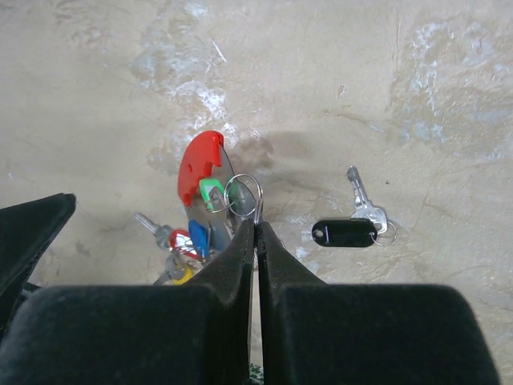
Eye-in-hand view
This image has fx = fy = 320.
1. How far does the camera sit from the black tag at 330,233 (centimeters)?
24.2 cm
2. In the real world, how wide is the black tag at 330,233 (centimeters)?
2.1 cm
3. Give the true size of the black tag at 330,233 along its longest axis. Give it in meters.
0.049 m
